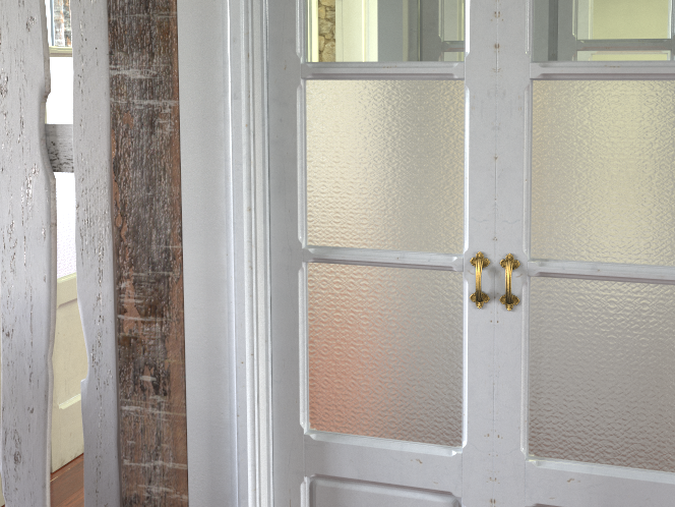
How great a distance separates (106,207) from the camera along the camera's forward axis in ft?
7.24

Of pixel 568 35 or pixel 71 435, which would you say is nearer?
pixel 568 35

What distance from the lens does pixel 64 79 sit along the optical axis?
11.4 ft

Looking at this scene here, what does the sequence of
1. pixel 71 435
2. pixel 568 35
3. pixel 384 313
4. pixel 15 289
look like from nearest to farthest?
pixel 568 35, pixel 384 313, pixel 15 289, pixel 71 435

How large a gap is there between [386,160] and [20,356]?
1.09 meters

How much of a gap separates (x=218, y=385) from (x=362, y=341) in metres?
0.35

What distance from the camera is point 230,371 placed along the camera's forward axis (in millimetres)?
2111

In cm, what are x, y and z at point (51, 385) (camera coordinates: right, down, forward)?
(-71, 32, 237)

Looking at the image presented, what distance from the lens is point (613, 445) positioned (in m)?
1.90

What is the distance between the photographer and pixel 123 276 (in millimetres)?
2173

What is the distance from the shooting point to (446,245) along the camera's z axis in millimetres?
1946

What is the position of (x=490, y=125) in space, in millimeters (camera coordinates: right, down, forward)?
(319, -265, 1845)

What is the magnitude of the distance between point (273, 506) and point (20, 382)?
73 cm

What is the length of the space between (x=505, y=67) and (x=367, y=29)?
32 centimetres

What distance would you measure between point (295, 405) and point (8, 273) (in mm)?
815

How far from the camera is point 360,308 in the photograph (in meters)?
2.04

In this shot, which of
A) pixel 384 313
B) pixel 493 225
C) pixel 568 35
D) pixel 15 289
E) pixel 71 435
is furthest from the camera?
pixel 71 435

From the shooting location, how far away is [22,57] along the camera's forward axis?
2210mm

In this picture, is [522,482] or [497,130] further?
[522,482]

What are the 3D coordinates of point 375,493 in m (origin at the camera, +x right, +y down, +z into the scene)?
(0.09, 0.54, 2.11)

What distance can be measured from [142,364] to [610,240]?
112cm

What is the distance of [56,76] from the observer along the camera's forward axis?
344cm
